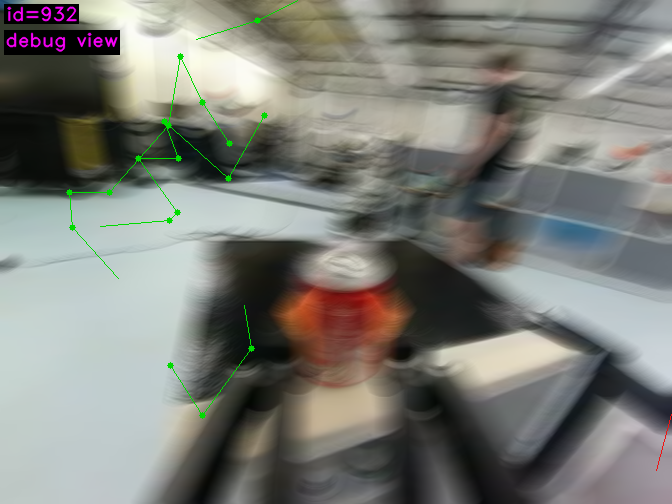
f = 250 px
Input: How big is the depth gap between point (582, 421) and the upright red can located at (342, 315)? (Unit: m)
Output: 0.14 m
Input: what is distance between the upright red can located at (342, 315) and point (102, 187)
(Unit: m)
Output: 5.03 m
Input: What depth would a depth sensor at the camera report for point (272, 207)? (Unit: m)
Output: 3.97 m
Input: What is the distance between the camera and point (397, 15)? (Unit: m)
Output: 5.74 m
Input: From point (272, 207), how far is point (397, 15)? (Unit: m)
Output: 5.77 m
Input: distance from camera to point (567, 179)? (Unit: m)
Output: 2.84 m
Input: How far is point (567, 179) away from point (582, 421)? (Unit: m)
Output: 3.56 m
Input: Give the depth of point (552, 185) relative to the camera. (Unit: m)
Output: 2.91 m
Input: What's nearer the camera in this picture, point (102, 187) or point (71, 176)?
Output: point (71, 176)
